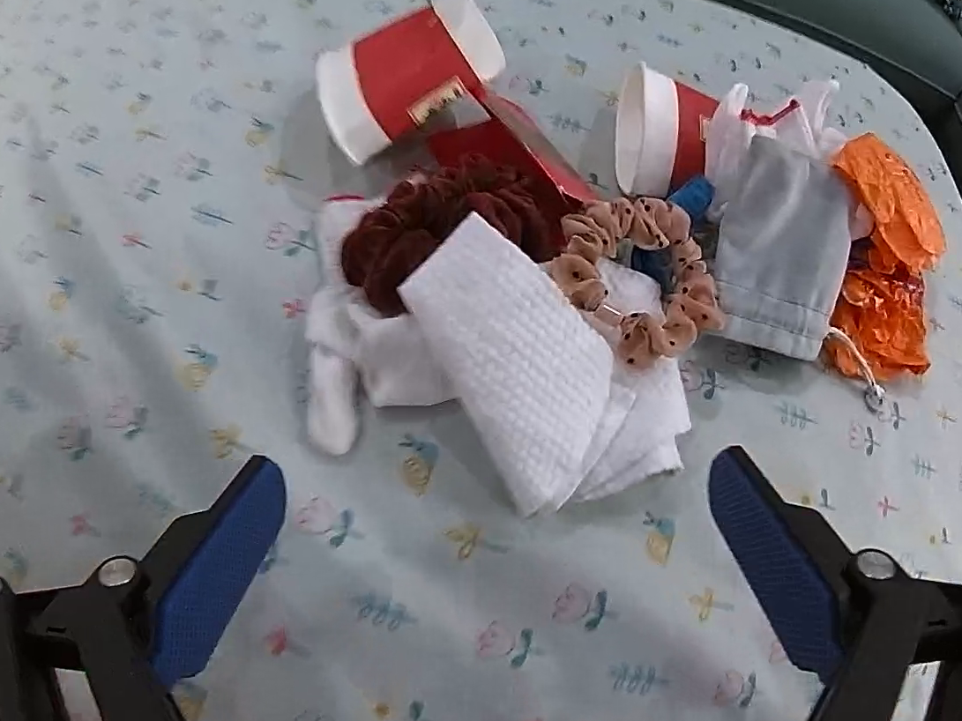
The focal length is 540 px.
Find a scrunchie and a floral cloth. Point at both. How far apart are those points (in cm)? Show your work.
Scrunchie: pixel (425, 209), depth ~ 21.6 cm
Floral cloth: pixel (52, 285), depth ~ 20.6 cm
Difference across the image ~ 19.5 cm
Depth difference = 21.6 - 20.6 = 1.0 cm
Distance = sqrt(difference across the image**2 + depth difference**2) = sqrt(19.5**2 + 1.0**2) = 19.5 cm
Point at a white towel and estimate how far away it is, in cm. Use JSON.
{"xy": [567, 424], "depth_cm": 18.0}
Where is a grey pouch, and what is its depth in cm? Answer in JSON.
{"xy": [782, 249], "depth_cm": 22.1}
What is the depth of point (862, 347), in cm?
23.5
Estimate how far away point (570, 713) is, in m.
0.154
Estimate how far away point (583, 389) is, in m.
0.184
